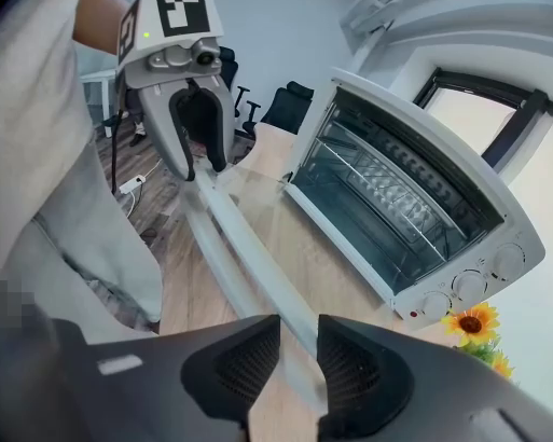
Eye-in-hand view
**Question:** how far away is the point at (x=239, y=152) from the camera in this shot
A: 408.4 centimetres B: 203.7 centimetres C: 101.6 centimetres D: 819.0 centimetres
**Answer:** B

**Question:** what is distance of the point at (x=372, y=108) to the camera
A: 31.5 centimetres B: 46.6 centimetres C: 21.2 centimetres D: 14.3 centimetres
**Answer:** C

**Question:** Give me the depth of the point at (x=180, y=245).
A: 21.6 centimetres B: 11.8 centimetres
**Answer:** A

**Question:** Which has the larger distance to the camera, the point at (x=387, y=147) or the point at (x=423, y=174)?
A: the point at (x=387, y=147) B: the point at (x=423, y=174)
**Answer:** A

